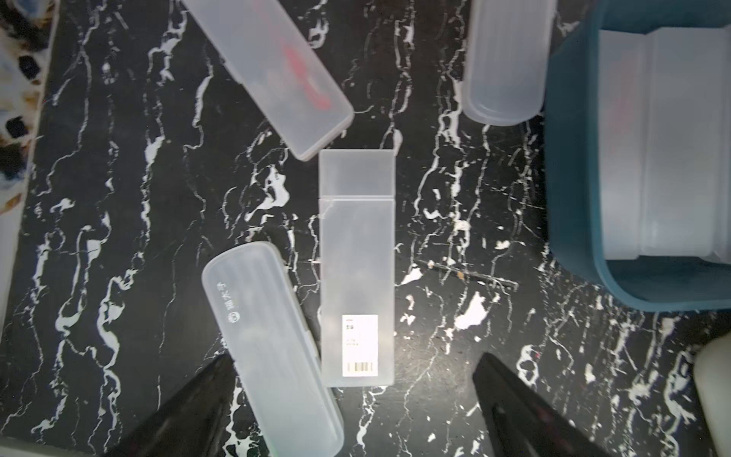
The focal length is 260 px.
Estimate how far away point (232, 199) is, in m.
0.254
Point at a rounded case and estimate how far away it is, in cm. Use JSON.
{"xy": [268, 344], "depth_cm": 24.8}
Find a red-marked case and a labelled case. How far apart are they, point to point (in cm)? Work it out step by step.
Red-marked case: at (273, 71), depth ≈ 22.8 cm
Labelled case: at (356, 268), depth ≈ 23.9 cm
Gap across the image ≈ 18.2 cm
Depth gap = 23.9 - 22.8 = 1.1 cm
Distance = sqrt(gap across the image^2 + depth gap^2) = sqrt(18.2^2 + 1.1^2) = 18.2 cm
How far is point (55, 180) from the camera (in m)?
0.247
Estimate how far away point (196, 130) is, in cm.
25.0
